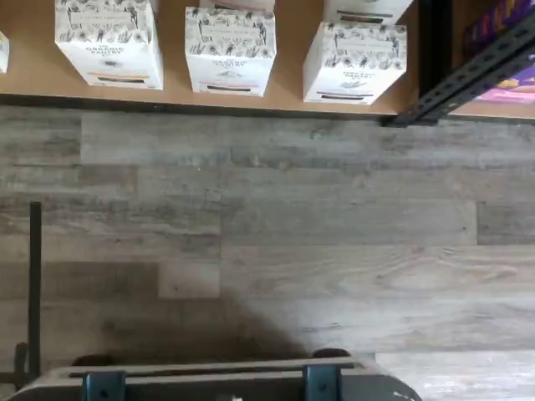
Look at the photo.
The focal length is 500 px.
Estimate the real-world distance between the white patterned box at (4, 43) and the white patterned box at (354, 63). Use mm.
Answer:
560 millimeters
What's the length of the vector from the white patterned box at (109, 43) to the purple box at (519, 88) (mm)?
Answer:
656 millimeters
